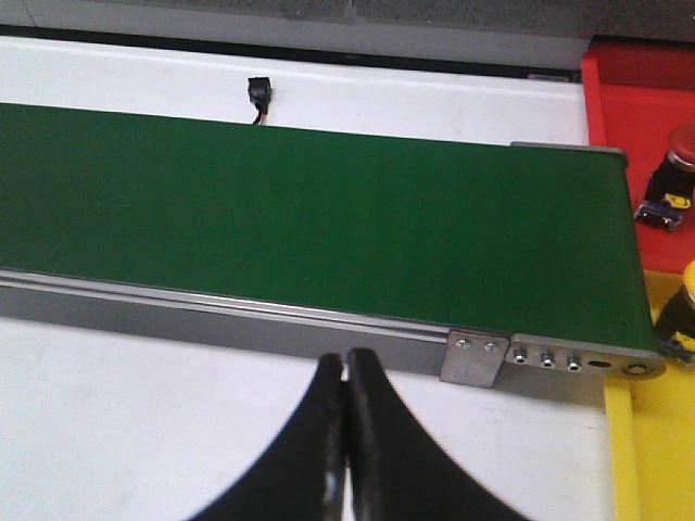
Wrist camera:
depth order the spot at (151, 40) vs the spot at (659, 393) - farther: The spot at (151, 40).
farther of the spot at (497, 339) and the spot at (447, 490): The spot at (497, 339).
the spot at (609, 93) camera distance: 50 cm.
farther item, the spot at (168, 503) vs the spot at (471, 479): The spot at (168, 503).
